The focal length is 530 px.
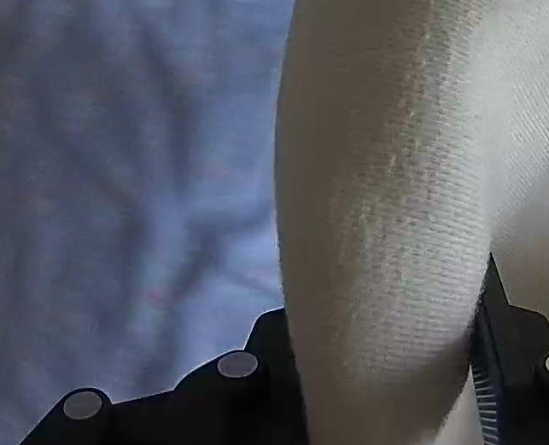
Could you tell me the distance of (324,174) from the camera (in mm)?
94

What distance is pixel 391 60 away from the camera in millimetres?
92

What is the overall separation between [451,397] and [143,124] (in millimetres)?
278

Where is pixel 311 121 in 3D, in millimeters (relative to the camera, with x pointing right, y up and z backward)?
(7, 19, -99)

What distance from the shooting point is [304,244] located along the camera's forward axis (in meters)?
0.095

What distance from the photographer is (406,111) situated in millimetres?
90

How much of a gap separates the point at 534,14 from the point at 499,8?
0.043ft

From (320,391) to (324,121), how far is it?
0.163 ft

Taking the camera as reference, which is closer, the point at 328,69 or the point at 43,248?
the point at 328,69

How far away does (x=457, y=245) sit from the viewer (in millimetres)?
91

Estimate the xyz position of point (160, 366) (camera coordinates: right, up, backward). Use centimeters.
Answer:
(-7.4, -9.1, -31.7)

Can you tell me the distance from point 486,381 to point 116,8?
1.092ft

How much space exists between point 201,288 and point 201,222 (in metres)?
0.041

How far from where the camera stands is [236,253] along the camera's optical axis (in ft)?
1.091

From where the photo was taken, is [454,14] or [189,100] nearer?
[454,14]

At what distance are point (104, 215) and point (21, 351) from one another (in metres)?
0.106

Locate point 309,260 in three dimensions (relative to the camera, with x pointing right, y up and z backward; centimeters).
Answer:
(0.6, -0.7, -9.4)

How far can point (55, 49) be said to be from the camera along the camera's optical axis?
12.58 inches

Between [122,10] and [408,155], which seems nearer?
[408,155]

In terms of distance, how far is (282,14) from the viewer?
0.348 metres

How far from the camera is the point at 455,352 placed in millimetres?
93
